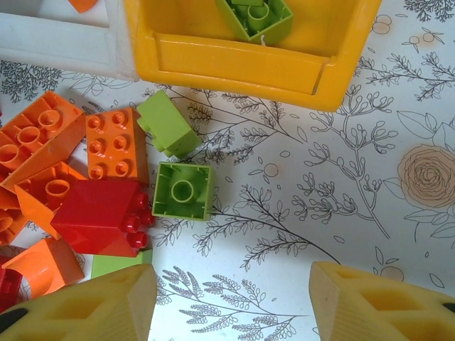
Q1. so is the upturned green lego at column 183, row 190 left of the tool tip or what
A1. Yes

Q2. If the end effector travels 14 cm straight along where it's pointed, does it stop short of the yellow bin at column 234, row 65?
A2. No

